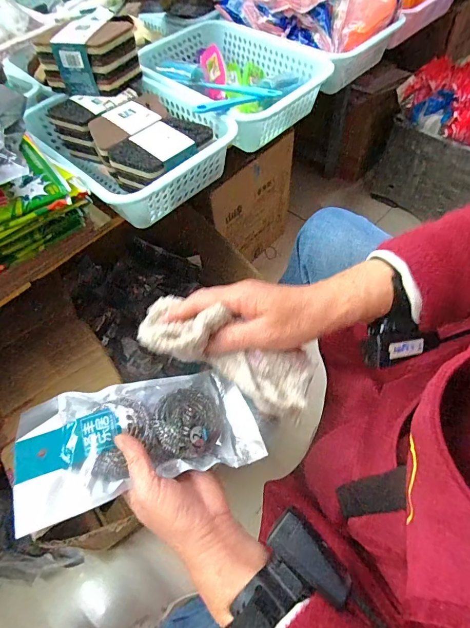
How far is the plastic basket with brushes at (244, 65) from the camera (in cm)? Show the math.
Endpoints: (185, 28), (300, 120)
Real span ≈ 26.4 cm
Span in the image = √((300 − 185)² + (120 − 28)²) = 147 px
Focal length ≈ 370 px
Depth = focal length × real span / span in the image = 370 × 26.4 / 147 = 66.4 cm
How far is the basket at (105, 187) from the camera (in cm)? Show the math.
Endpoints: (54, 94), (186, 201)
Real span ≈ 26.4 cm
Span in the image = √((186 − 54)² + (201 − 94)²) = 170 px
Depth = focal length × real span / span in the image = 370 × 26.4 / 170 = 57.5 cm
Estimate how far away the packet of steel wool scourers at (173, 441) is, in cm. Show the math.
Endpoints: (12, 475), (246, 400)
Real span ≈ 23.6 cm
Span in the image = √((246 − 12)² + (475 − 400)²) = 246 px
Depth = focal length × real span / span in the image = 370 × 23.6 / 246 = 35.5 cm
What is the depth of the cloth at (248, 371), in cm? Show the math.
Endpoints: (147, 309), (307, 398)
Real span ≈ 15.6 cm
Span in the image = √((307 − 147)² + (398 − 309)²) = 183 px
Depth = focal length × real span / span in the image = 370 × 15.6 / 183 = 31.5 cm
